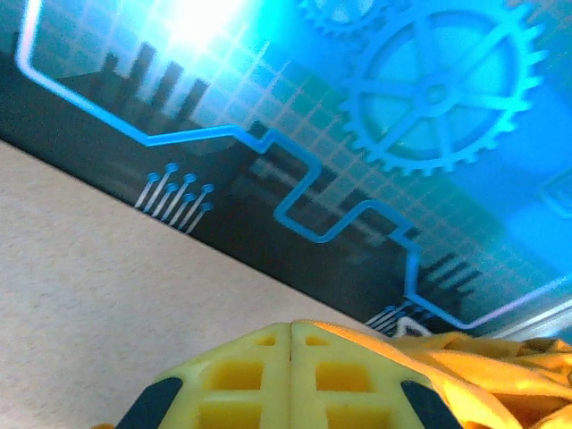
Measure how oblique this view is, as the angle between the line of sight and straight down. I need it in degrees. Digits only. 58
